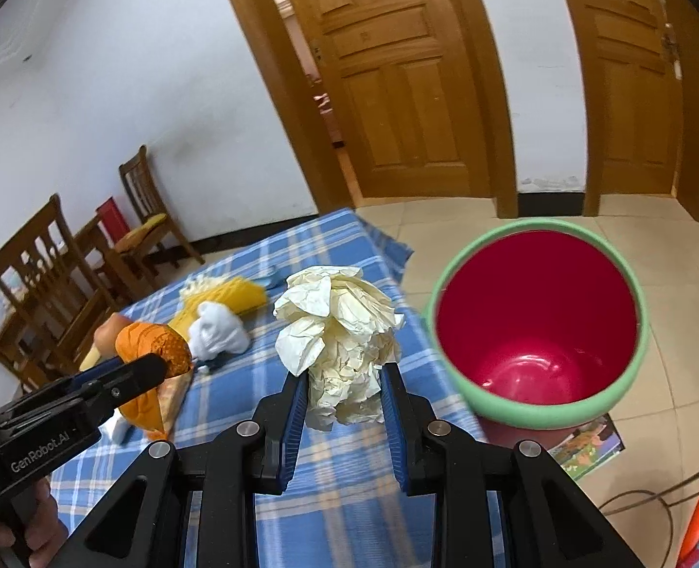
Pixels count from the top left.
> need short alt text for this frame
Gripper holding crumpled paper near a bin
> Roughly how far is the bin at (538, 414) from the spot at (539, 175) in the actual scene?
127.4 centimeters.
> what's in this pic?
A black gripper holds crumpled off-white paper over a blue plaid tablecloth, with a red-lined bin with a green rim to the right and wooden chairs and doors behind.
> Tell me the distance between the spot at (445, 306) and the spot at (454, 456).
28.1 centimeters.
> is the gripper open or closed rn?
Partly open, holding something between the jaws
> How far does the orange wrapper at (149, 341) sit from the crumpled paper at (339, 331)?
12.0 centimeters.
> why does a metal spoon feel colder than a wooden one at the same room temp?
Metal conducts heat away from your hand faster than wood does.
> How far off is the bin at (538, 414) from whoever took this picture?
17.3 centimeters.
